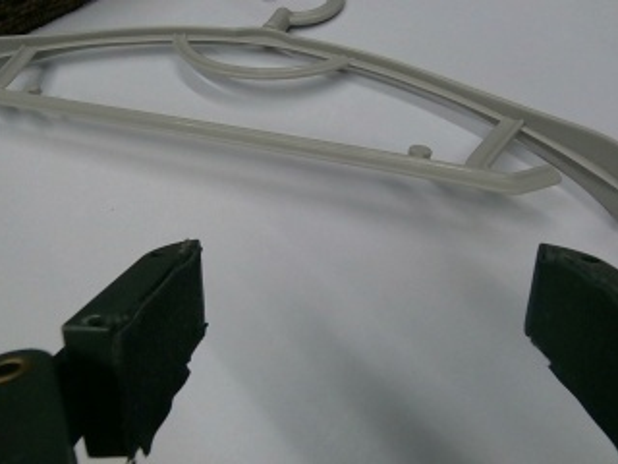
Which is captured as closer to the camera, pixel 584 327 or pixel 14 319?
pixel 584 327

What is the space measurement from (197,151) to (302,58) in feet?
0.299

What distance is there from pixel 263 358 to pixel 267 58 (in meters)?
0.190

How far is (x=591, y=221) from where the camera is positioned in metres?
0.182

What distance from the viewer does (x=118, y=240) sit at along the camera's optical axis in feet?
0.683

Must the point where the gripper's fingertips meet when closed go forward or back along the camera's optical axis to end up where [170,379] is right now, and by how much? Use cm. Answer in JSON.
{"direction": "back", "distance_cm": 3.1}

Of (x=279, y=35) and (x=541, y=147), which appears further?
(x=279, y=35)

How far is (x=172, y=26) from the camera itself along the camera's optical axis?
279 millimetres

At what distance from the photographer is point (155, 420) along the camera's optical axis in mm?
75

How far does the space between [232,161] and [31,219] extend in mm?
108

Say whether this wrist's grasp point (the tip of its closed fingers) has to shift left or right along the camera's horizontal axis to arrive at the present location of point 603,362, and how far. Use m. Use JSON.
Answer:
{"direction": "right", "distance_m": 0.040}

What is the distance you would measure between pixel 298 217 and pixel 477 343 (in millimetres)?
96

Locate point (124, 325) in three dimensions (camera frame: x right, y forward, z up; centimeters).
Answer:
(-2.8, 6.5, -1.4)

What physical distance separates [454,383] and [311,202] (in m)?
0.103

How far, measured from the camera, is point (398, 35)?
271mm

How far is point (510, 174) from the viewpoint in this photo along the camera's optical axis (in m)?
0.173

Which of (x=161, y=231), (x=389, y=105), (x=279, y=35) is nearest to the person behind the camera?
(x=161, y=231)

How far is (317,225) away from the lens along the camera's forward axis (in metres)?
0.199

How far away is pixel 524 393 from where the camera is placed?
148mm

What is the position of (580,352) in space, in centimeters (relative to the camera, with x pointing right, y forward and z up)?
(5.3, 7.9, -2.3)

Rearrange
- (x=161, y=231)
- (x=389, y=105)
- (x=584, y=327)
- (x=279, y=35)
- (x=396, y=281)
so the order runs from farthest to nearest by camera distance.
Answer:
1. (x=279, y=35)
2. (x=389, y=105)
3. (x=161, y=231)
4. (x=396, y=281)
5. (x=584, y=327)

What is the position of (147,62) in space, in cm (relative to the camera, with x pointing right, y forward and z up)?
(-10.8, 28.3, 11.3)

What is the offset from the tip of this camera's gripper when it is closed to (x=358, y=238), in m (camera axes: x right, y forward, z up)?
(0.010, 0.080, 0.003)

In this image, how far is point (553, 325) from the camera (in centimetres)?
8.6

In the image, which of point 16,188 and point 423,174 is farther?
point 16,188

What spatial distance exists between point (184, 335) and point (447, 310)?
0.382 feet

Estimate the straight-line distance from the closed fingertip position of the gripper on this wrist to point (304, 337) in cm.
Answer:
7.0
